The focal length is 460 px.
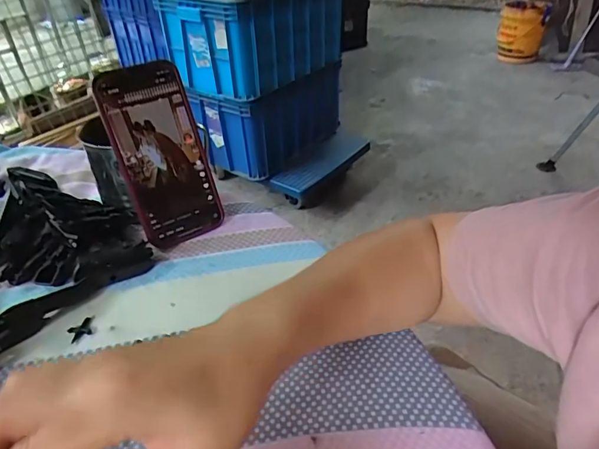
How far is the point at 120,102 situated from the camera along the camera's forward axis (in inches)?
15.75

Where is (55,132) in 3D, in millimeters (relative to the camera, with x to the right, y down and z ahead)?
(-1384, -520, 2609)

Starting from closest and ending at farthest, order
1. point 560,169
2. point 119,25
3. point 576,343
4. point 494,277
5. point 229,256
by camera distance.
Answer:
point 576,343 → point 494,277 → point 229,256 → point 560,169 → point 119,25

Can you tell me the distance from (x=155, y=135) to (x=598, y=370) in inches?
14.74

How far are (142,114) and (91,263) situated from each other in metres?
0.137

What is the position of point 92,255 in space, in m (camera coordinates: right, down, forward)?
(-0.178, 0.027, 0.396)

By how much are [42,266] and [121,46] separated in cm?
252.2

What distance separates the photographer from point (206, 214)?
0.447 metres

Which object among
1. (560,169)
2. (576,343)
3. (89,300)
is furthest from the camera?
(560,169)

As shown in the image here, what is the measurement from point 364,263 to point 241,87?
137.2 cm

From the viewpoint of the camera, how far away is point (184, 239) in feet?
1.441

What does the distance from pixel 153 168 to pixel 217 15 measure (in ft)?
4.044

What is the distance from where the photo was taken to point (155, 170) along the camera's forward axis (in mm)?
420

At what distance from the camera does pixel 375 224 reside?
1.810 metres

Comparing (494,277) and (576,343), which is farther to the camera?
(494,277)

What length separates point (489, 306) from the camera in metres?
0.299

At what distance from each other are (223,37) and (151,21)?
0.841 meters

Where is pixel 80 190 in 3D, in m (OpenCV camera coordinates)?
(-0.244, -0.038, 0.513)

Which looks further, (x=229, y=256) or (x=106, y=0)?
(x=106, y=0)

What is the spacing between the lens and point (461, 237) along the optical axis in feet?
1.068

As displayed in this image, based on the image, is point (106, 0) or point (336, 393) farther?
point (106, 0)

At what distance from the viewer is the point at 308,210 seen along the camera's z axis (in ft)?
6.019

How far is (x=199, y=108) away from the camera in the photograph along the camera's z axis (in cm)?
178.9
